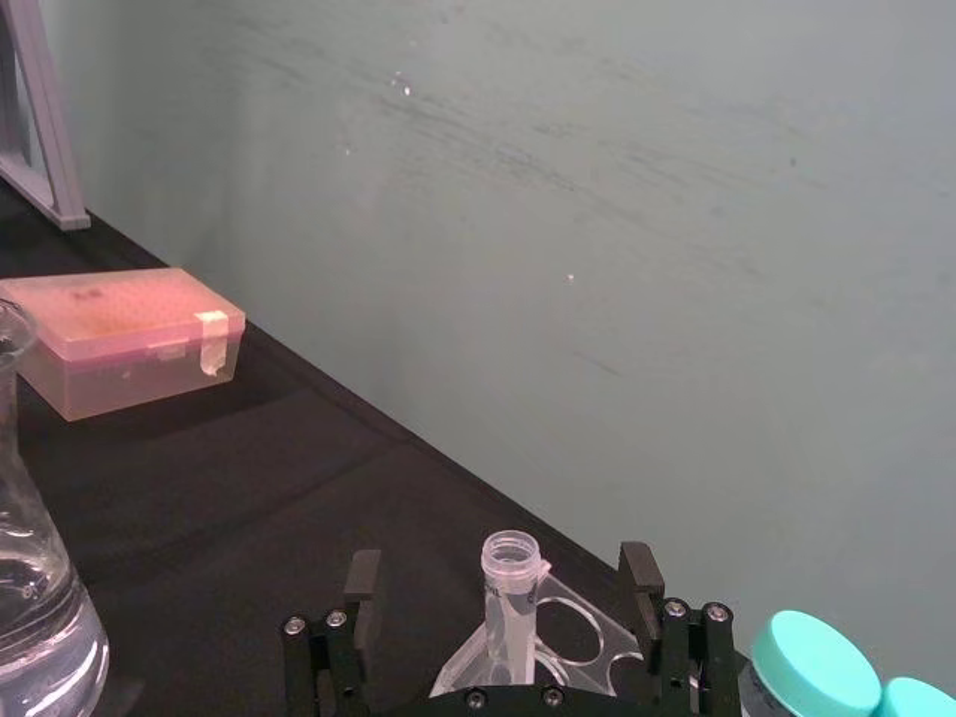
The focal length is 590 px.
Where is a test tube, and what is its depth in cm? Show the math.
Location: (510, 553)
Endpoints: (486, 608), (535, 606)
Size in the image = √((535 − 486)² + (608 − 606)²) = 49 px
Actual size ≈ 1.5 cm
Distance = focal length × actual size ÷ size in the image = 590 × 1.5 ÷ 49 = 18.1 cm
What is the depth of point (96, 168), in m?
1.198
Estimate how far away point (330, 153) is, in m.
0.870
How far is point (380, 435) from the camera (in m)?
0.419
